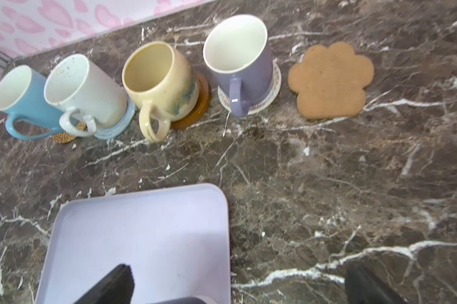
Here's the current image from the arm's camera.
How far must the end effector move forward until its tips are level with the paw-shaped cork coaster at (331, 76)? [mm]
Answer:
270 mm.
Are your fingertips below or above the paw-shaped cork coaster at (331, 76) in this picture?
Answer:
Below.
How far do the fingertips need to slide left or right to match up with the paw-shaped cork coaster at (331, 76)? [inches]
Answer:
6 in right.
